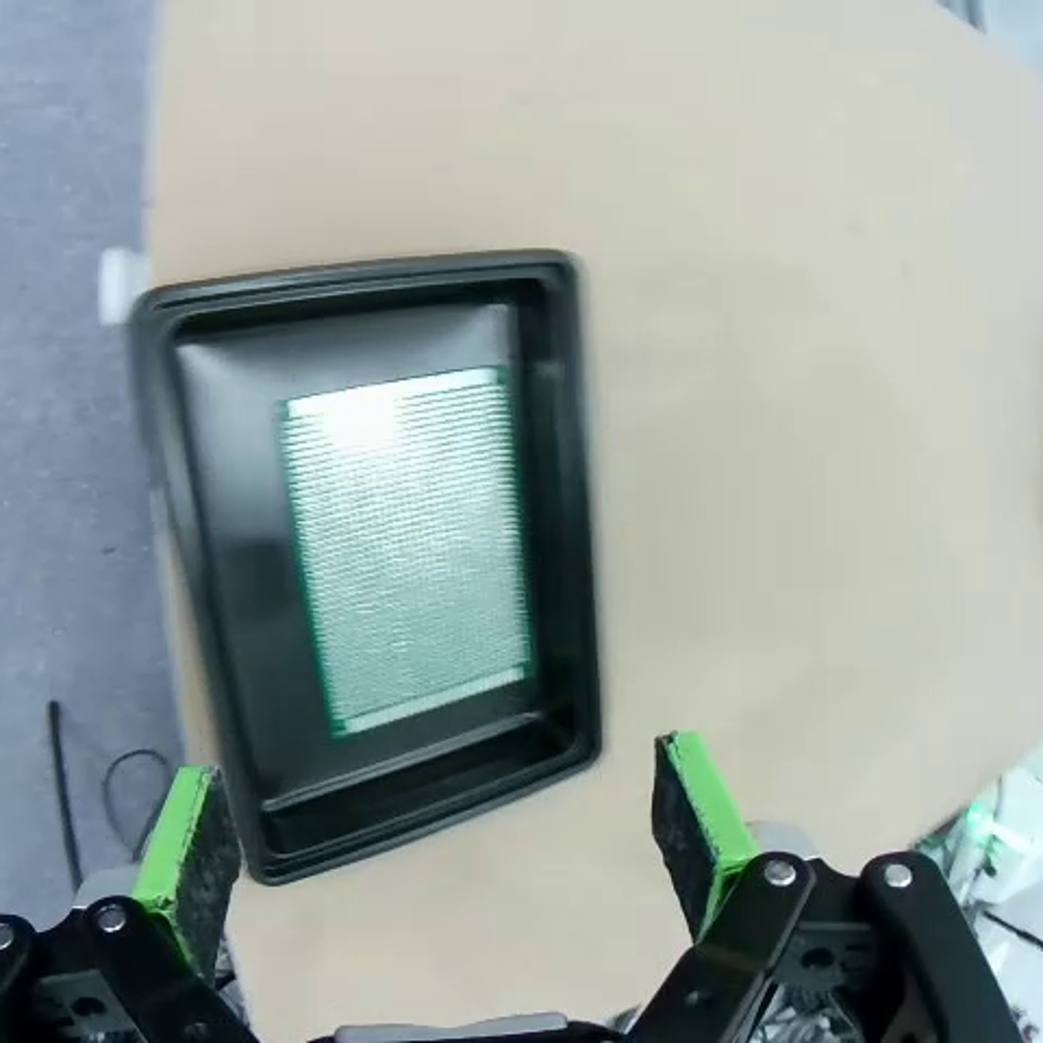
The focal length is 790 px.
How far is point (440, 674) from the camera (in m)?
0.283
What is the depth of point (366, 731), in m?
0.274
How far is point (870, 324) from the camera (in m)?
0.354
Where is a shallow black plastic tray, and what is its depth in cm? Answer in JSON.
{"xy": [229, 348], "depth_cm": 22.8}
